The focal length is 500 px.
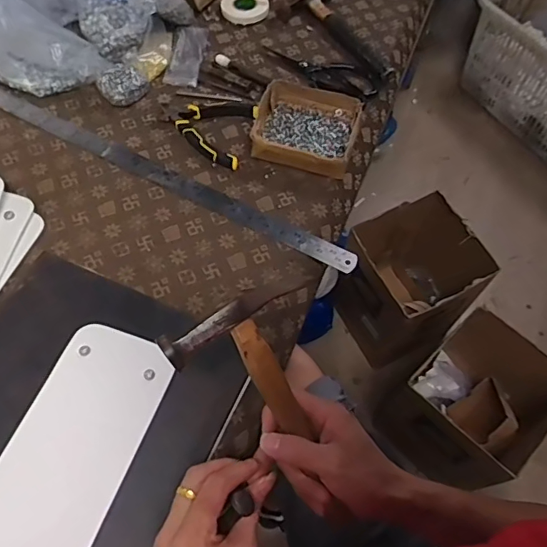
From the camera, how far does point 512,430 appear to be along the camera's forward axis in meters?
0.985

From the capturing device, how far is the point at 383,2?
857 millimetres

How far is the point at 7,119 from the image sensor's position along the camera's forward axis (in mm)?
707

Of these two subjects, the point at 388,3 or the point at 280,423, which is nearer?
the point at 280,423

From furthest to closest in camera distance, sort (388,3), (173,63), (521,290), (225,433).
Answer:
1. (521,290)
2. (388,3)
3. (173,63)
4. (225,433)

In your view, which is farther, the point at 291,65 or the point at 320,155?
the point at 291,65

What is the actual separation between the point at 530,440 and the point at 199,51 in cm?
95.9

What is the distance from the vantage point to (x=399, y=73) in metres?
0.810

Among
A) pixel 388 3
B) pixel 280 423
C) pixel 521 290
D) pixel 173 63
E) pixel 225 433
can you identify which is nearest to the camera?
pixel 280 423

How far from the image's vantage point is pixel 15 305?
1.888 feet

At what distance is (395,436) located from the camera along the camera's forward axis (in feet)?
3.848

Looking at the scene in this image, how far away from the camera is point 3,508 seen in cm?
46.8

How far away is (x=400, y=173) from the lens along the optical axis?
1576 mm

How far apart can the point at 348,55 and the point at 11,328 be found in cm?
62.5

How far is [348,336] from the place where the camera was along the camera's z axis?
1363 millimetres

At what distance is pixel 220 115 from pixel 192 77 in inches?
3.80

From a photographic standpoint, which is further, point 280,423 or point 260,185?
point 260,185

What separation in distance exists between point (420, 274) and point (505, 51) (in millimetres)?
795

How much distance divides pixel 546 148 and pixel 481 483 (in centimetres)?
115.1

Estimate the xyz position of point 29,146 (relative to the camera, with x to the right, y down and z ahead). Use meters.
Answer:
(-0.335, -0.174, 0.687)

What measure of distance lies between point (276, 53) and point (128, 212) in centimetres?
36.2

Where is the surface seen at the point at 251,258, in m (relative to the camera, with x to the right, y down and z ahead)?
(-0.028, -0.018, 0.615)

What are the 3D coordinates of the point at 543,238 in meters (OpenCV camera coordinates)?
(0.815, -0.104, 1.509)
